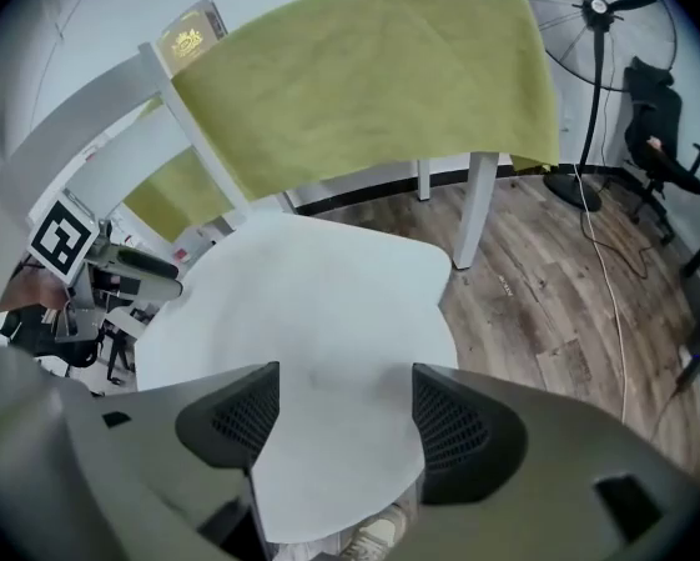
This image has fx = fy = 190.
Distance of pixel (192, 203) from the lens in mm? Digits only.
366
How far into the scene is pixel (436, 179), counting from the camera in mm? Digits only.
975
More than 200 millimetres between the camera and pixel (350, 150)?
Yes
